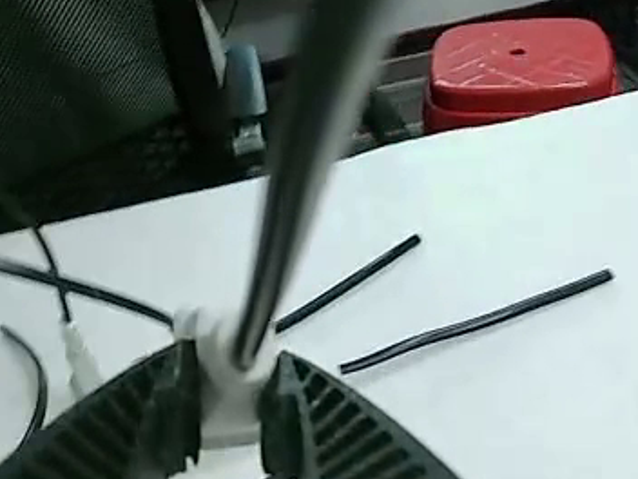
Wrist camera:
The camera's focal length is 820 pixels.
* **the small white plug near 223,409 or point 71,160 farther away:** Point 71,160.
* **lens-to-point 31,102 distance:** 0.645 metres.
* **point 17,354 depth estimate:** 0.377 metres.
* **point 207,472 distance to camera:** 0.308 metres.
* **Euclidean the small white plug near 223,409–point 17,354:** 0.278 metres.
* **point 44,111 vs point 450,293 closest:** Point 450,293.
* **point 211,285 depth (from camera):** 0.397 metres.
